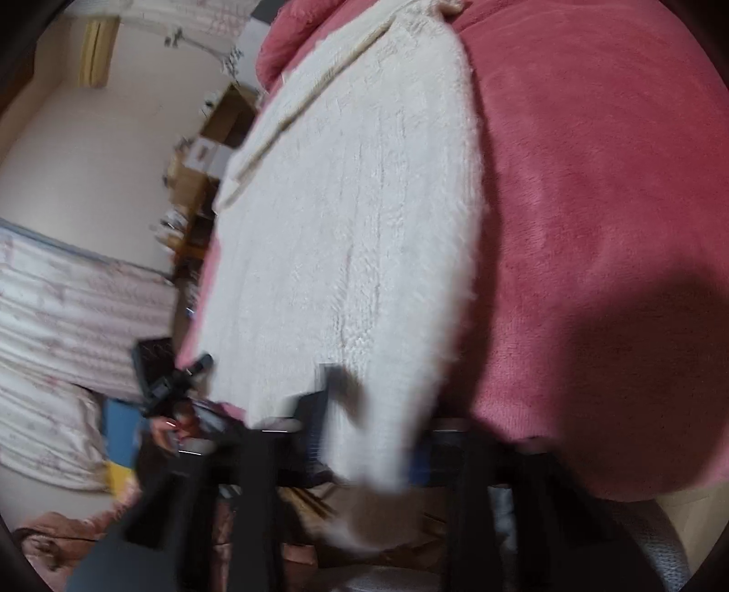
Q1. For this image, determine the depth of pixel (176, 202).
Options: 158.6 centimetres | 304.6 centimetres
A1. 158.6 centimetres

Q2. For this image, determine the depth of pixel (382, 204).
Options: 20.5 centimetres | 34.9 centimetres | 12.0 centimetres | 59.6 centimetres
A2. 12.0 centimetres

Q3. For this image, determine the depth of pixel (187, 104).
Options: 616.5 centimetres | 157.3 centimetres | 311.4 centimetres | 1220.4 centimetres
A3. 157.3 centimetres

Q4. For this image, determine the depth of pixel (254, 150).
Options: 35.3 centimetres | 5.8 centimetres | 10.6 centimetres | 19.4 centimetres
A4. 35.3 centimetres

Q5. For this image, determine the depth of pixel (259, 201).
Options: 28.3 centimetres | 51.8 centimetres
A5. 28.3 centimetres

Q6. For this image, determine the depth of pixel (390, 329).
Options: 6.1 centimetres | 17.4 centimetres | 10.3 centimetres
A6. 10.3 centimetres

